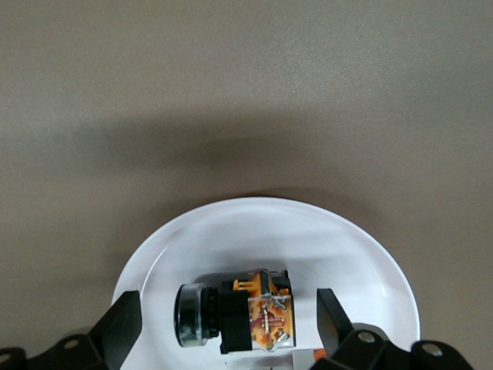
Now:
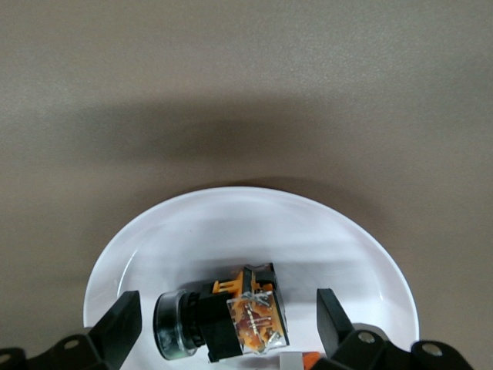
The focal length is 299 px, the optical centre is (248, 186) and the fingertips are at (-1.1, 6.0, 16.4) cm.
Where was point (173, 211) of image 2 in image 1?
[190, 222]
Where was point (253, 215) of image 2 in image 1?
[263, 221]
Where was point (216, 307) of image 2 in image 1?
[236, 304]
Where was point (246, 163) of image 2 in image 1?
[255, 175]
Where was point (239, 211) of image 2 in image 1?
[249, 219]
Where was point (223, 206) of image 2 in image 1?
[235, 215]
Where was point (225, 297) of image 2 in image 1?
[244, 295]
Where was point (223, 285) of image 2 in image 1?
[242, 284]
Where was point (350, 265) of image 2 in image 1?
[352, 264]
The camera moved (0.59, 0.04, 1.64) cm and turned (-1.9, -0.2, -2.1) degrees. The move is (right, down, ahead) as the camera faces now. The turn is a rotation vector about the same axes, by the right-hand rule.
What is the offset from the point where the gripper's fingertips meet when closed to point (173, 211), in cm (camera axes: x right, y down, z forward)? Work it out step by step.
Same point in image 1: (190, 222)
Lens distortion: small
Corrected for the turn = (190, 222) rotated by (1.9, 0.2, 2.1) degrees = (190, 210)
Parallax in x = 190 - 173 = 17 px
Pixels from centre = 190 - 248 = -58 px
Depth = (focal length * move right - pixels from centre * move ahead) / parallax = (299 * 0.59 - (-58) * 1.64) / 17 = (176.41 - (-95.12)) / 17 = 271.53 / 17 = 16.0 cm
Right of the camera = (x - centre x) * depth / focal length = (173 - 248) * 16.0 / 299 = -4.0 cm
Down from the camera = (y - centre y) * depth / focal length = (211 - 186) * 16.0 / 299 = 1.3 cm
Offset = (right, down, depth) - fingertips = (-4.0, 1.3, 16.0) - (-1.1, 6.0, 16.4) = (-2.9, -4.7, -0.4) cm
Between the fingers? no
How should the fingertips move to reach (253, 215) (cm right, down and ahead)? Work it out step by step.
Same point in image 1: (263, 221)
Lens distortion: small
Corrected for the turn = (263, 221) rotated by (1.9, 0.2, 2.1) degrees = (263, 212)
Parallax in x = 263 - 253 = 10 px
Pixels from centre = 263 - 248 = 15 px
Depth = (focal length * move right - pixels from centre * move ahead) / parallax = (299 * 0.59 - 15 * 1.64) / 10 = (176.41 - 24.6) / 10 = 151.81 / 10 = 15.2 cm
Right of the camera = (x - centre x) * depth / focal length = (253 - 248) * 15.2 / 299 = 0.3 cm
Down from the camera = (y - centre y) * depth / focal length = (215 - 186) * 15.2 / 299 = 1.5 cm
Offset = (right, down, depth) - fingertips = (0.3, 1.5, 15.2) - (-1.1, 6.0, 16.4) = (1.4, -4.5, -1.2) cm
Between the fingers? no
